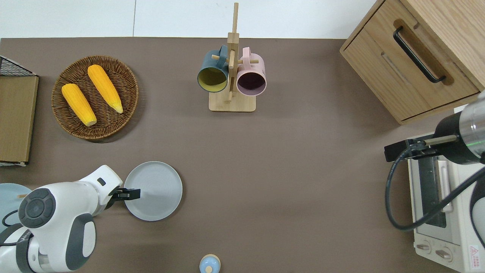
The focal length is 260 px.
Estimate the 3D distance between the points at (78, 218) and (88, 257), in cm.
8.8
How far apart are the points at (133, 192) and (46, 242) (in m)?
0.26
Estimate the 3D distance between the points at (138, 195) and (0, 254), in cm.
31.5
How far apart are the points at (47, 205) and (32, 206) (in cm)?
2.7
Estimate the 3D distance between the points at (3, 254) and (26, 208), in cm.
10.8
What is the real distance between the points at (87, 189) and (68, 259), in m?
0.14
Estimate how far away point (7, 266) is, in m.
0.49
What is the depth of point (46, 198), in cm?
47.6
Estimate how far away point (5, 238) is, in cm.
50.3
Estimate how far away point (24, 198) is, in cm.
47.8
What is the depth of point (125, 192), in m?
0.75
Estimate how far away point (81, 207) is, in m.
0.54
